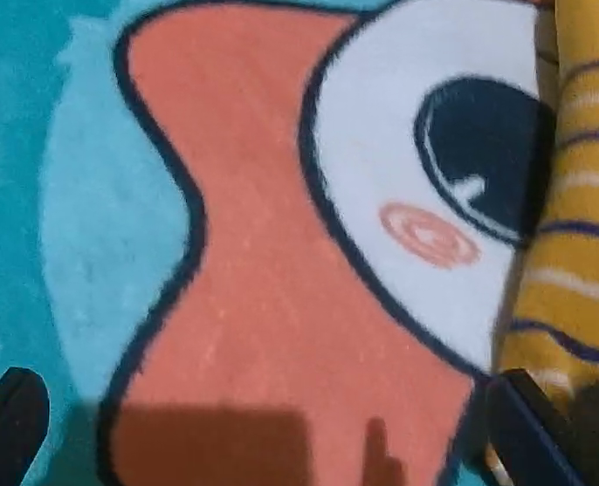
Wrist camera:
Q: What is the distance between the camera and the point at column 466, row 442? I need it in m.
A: 0.198 m, roughly.
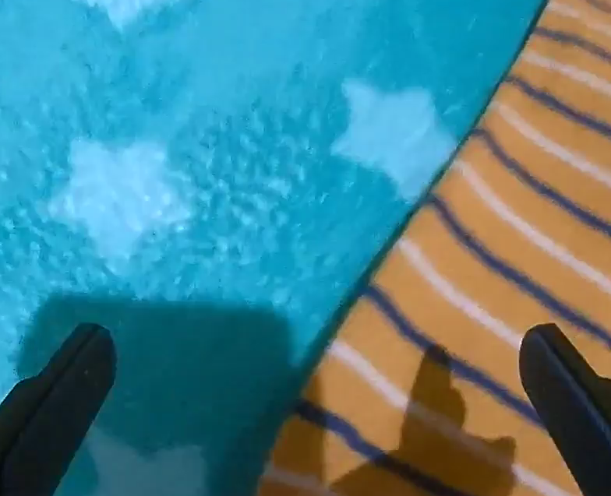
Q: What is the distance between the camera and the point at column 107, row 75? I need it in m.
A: 0.164 m, roughly.
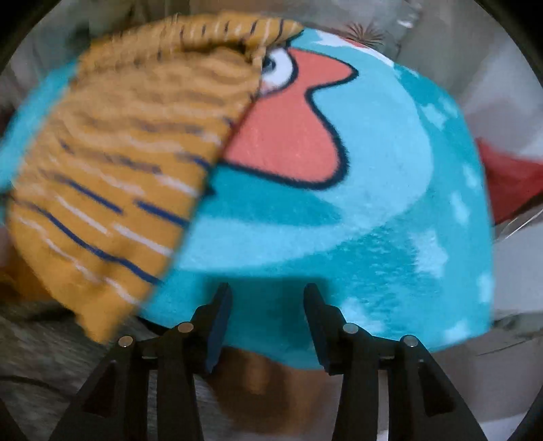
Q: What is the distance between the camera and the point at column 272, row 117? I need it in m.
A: 0.171 m, roughly.
